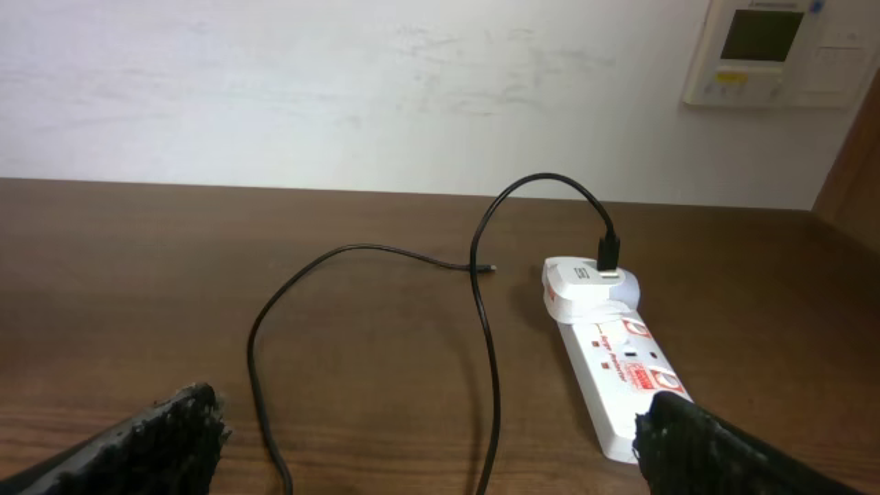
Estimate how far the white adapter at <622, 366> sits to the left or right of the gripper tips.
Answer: right 12.9 centimetres
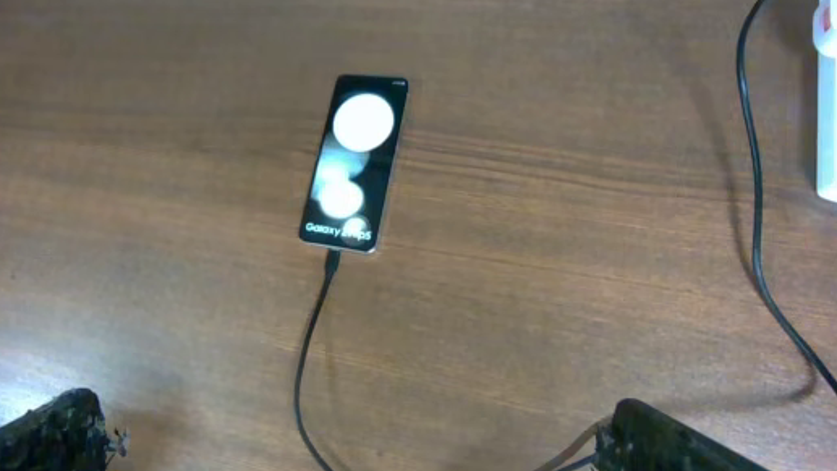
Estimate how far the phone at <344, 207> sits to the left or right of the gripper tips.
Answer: left 1.6 centimetres
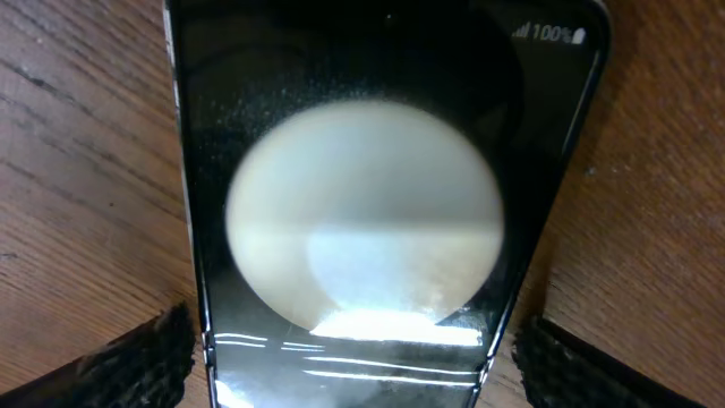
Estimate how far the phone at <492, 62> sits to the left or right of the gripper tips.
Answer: right 2.4 centimetres
